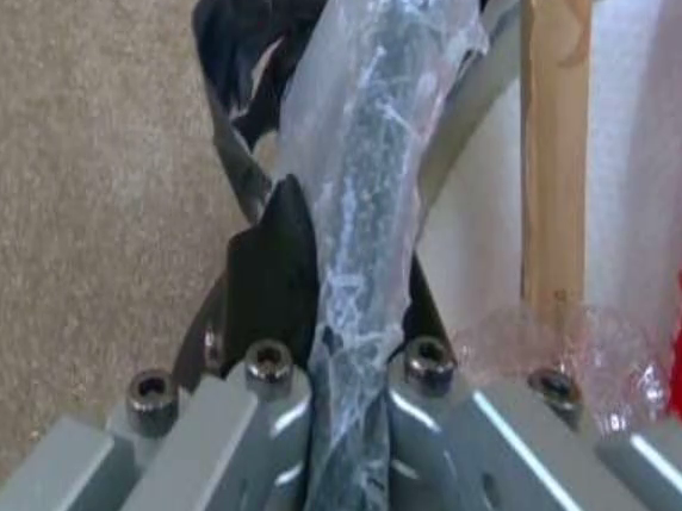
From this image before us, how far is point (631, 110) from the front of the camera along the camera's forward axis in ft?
0.590

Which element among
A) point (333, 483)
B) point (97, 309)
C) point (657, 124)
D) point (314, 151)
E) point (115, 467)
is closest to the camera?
point (115, 467)

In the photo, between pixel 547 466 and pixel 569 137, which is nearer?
pixel 547 466

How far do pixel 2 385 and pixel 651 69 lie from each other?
0.382 meters

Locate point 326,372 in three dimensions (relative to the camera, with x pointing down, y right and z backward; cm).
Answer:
(1.5, -0.3, -10.0)

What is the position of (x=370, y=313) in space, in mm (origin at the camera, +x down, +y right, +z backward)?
(7, 5, -100)

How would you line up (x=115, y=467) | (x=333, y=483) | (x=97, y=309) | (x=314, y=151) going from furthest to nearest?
(x=97, y=309) → (x=314, y=151) → (x=333, y=483) → (x=115, y=467)

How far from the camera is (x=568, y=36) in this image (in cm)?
12.4

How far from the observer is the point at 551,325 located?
15.6cm

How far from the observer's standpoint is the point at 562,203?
143mm

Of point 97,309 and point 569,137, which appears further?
point 97,309

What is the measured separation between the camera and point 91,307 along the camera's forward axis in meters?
0.400

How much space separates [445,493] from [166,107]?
411 millimetres

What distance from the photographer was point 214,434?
0.079 meters

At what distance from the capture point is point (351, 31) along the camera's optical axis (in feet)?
0.348

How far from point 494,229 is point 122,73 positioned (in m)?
0.360

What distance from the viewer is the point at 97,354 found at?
0.395 m

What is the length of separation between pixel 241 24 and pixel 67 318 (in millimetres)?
305

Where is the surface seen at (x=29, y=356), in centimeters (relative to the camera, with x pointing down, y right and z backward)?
(5.3, -21.4, -37.8)

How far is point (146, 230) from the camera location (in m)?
0.427

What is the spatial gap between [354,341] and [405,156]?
0.97 inches

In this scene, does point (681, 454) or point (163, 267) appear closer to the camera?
point (681, 454)

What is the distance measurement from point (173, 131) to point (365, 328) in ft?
1.277
